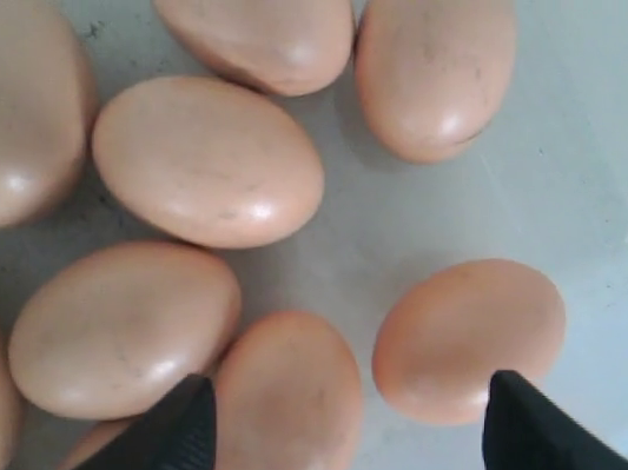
In 3D, how far are the fingertips from the matte brown egg at <140, 315>? [inches]
approximately 2.1 inches
